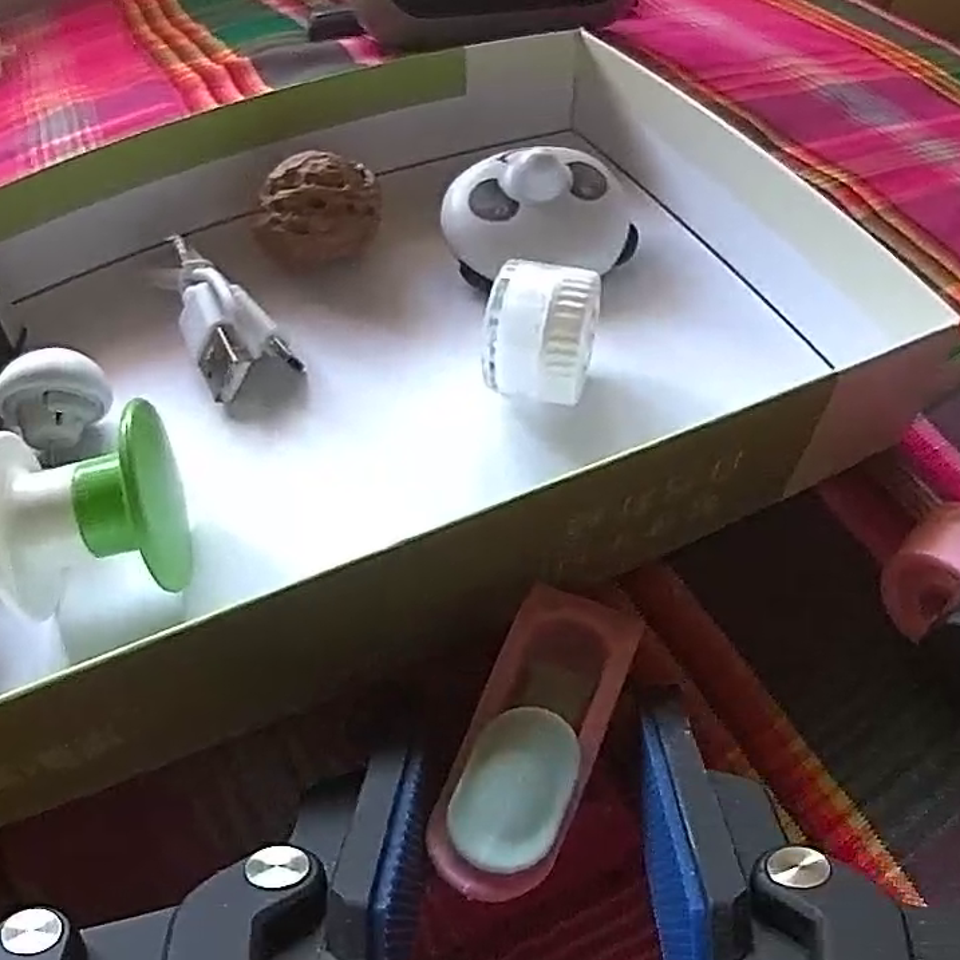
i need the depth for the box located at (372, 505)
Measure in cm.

It's 15 centimetres away.

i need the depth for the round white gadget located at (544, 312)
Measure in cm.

It's 15 centimetres away.

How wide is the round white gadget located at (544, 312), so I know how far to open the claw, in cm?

About 2 centimetres across.

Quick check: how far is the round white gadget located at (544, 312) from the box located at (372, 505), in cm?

They're about 5 centimetres apart.

